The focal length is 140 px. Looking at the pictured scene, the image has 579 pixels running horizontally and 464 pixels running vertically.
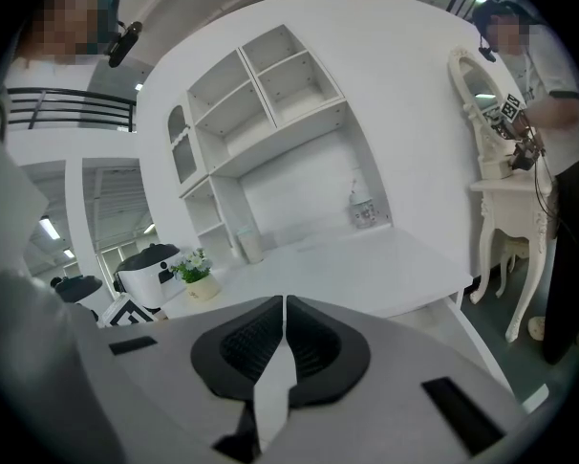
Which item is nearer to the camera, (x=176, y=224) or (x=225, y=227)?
(x=225, y=227)

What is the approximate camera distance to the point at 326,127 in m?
0.584

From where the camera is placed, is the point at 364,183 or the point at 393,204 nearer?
the point at 393,204

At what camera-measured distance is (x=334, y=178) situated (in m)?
0.706

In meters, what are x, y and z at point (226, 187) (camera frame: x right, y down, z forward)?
(-0.347, -0.243, 0.742)

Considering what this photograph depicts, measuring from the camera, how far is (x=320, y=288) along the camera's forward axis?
0.323 metres

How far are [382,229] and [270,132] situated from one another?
1.911 ft

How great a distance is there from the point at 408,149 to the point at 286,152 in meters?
0.642

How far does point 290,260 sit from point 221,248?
57.8 cm

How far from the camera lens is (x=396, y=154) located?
1.850 ft

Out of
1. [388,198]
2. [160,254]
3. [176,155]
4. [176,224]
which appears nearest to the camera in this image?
[388,198]

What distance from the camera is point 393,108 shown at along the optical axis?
0.491 metres

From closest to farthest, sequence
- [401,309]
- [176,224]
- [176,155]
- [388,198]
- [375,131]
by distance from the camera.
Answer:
[401,309] < [388,198] < [375,131] < [176,155] < [176,224]

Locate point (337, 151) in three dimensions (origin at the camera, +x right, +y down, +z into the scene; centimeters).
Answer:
(24.9, -41.1, 66.4)

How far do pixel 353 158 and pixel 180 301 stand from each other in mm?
1043

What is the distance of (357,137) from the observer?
1.613ft

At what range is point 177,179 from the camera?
0.704 m

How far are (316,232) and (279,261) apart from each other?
0.305 metres

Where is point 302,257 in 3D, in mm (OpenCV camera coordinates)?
(51, 101, 560)

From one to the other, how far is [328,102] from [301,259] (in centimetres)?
60.2

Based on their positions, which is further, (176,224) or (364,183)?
(176,224)

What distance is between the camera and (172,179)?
1047 mm

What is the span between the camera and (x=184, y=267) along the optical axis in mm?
417
